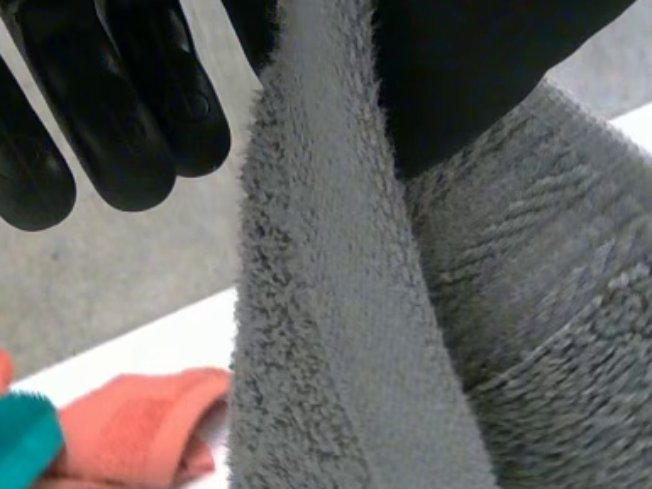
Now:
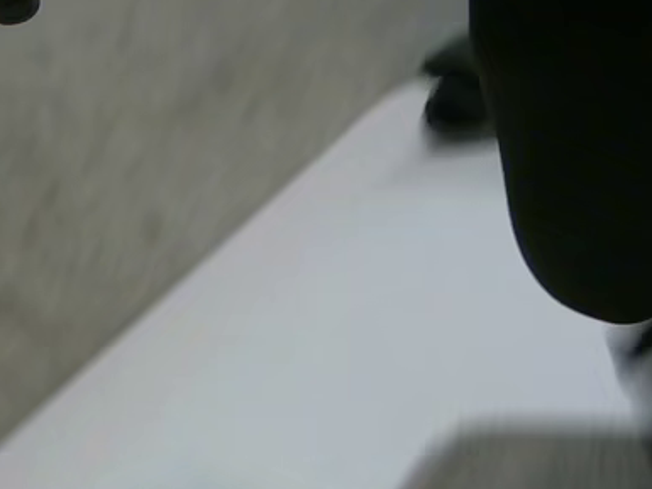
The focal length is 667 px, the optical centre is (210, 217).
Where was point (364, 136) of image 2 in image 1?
out of view
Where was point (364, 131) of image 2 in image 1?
out of view
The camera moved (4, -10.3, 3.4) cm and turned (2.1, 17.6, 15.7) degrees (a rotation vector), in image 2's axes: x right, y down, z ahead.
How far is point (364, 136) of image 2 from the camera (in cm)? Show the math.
In image 1: out of view, so can't triangulate
Estimated depth ≈ 85.1 cm
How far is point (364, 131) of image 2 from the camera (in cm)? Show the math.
In image 1: out of view, so can't triangulate
Estimated depth ≈ 87.3 cm
